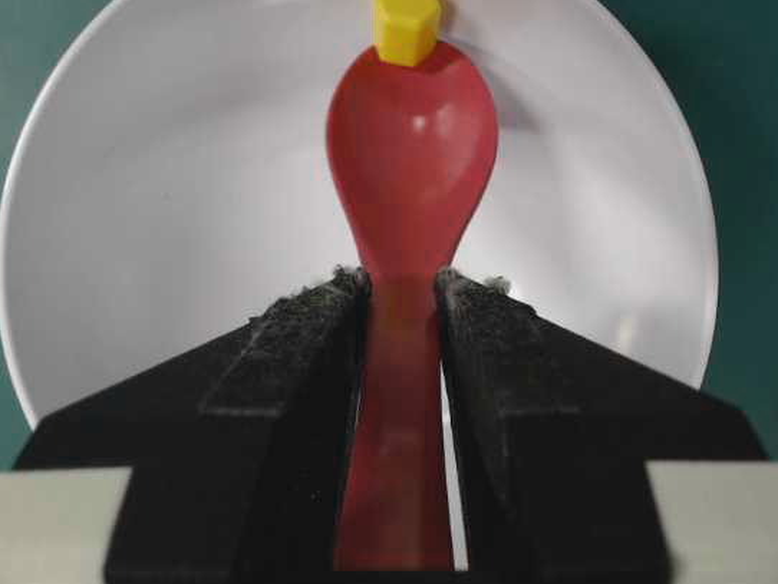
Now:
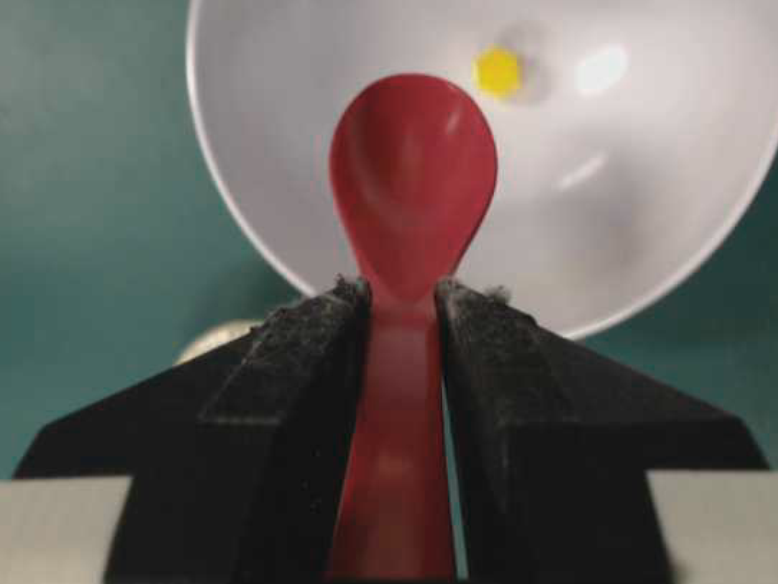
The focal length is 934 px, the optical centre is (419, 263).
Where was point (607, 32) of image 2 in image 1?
hidden
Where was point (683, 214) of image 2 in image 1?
hidden
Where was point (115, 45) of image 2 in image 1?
out of view
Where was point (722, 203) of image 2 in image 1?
hidden
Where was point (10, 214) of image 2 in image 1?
out of view
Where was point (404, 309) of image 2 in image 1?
moved
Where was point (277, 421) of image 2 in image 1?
on the gripper
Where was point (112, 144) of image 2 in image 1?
out of view
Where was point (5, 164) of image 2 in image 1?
out of view
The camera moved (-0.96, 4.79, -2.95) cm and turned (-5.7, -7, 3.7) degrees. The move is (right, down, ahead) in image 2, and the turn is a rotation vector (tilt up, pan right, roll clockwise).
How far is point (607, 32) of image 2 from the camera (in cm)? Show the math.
In image 1: hidden, so can't triangulate
Depth: about 27.4 cm
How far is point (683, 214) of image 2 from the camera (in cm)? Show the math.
In image 1: hidden, so can't triangulate
Depth: about 23.5 cm
